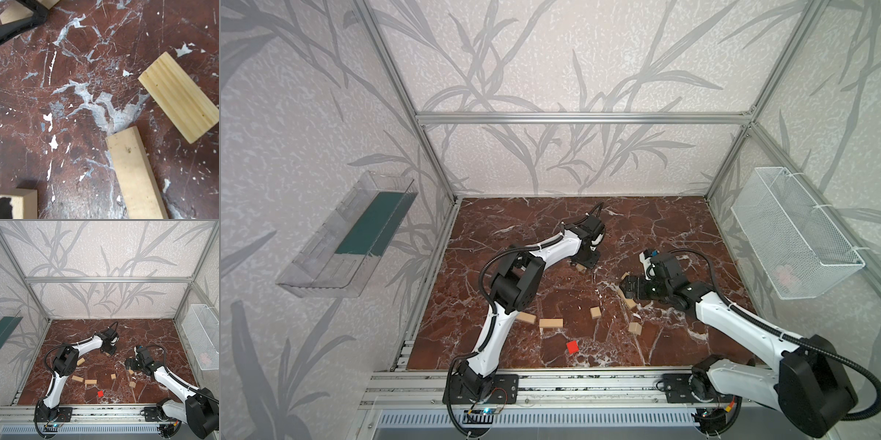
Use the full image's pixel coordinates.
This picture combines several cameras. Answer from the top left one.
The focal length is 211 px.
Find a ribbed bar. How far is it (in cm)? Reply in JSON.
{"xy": [181, 96], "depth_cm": 15.3}
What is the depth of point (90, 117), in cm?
19.3
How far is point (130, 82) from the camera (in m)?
0.183
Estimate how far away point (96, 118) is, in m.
0.191
